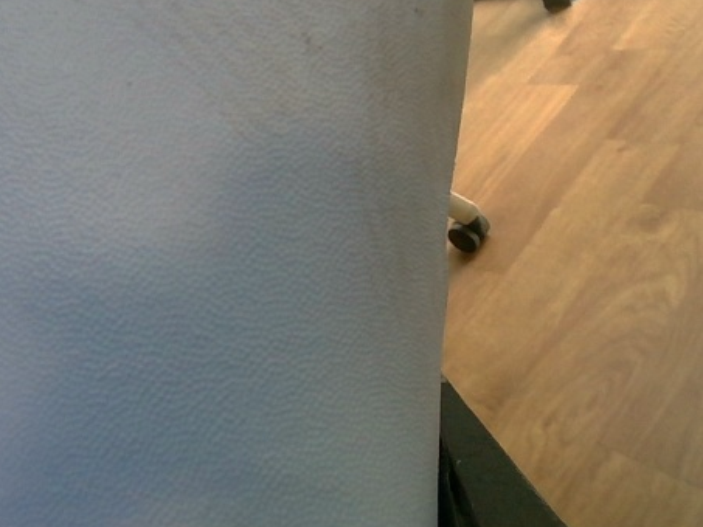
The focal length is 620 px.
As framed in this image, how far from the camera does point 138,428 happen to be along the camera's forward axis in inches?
2.37

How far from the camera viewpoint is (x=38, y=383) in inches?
2.35

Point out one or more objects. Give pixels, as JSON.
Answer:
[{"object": "small caster wheel", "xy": [467, 233]}]

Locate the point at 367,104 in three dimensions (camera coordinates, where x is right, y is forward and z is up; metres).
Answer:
(0.002, 0.063, 0.016)

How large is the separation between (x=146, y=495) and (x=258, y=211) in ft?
0.098

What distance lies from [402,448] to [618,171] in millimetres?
929

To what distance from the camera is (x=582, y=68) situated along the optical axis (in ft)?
3.760

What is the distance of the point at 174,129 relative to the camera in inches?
2.31

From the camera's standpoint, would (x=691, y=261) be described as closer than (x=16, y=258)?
No

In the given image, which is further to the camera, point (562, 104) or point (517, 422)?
point (562, 104)

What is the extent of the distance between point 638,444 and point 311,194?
641 millimetres

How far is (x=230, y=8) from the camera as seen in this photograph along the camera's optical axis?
0.058 m

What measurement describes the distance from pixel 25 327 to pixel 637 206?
2.896ft

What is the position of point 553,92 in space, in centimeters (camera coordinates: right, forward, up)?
(36.9, 113.7, 31.5)

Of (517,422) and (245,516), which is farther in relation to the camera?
(517,422)

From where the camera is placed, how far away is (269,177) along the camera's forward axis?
2.37 inches

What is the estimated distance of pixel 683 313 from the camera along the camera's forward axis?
686 millimetres

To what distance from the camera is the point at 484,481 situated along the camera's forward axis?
0.235ft
